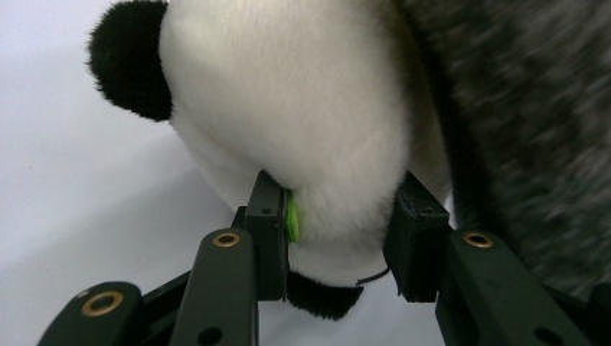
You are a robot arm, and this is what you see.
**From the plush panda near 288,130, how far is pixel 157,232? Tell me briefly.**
~99 millimetres

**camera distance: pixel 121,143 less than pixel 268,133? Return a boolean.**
False

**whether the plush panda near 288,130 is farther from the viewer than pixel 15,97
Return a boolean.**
False

